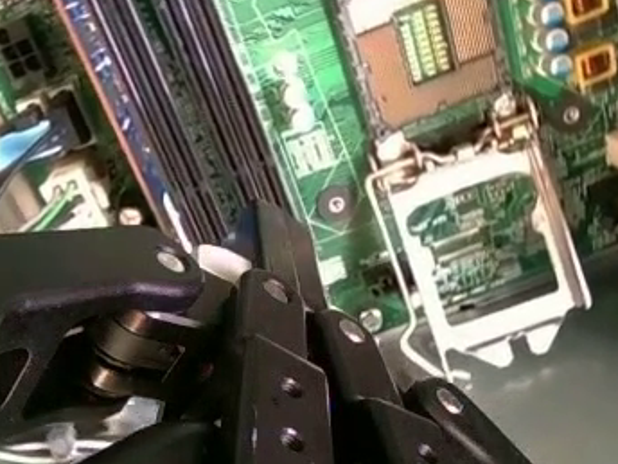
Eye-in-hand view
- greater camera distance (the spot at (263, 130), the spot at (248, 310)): the spot at (263, 130)
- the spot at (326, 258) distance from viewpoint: 0.227 m
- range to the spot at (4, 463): 0.202 m
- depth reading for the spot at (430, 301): 0.213 m
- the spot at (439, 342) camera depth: 0.214 m
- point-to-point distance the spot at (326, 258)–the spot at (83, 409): 0.134 m
